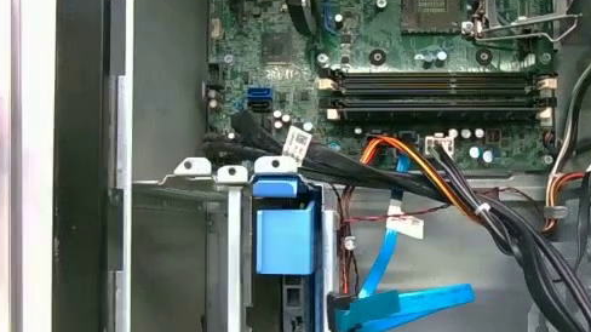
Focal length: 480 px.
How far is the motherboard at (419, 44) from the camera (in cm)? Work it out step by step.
Actual size ≈ 24.2 cm
Opposite edges: (210, 44), (554, 44)
Size in pixels = 554 − 210 = 344 px
Depth = focal length × actual size ÷ size in pixels = 480 × 24.2 ÷ 344 = 33.8 cm
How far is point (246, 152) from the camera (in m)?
0.282
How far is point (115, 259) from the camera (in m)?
0.184
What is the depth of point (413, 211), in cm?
30.1
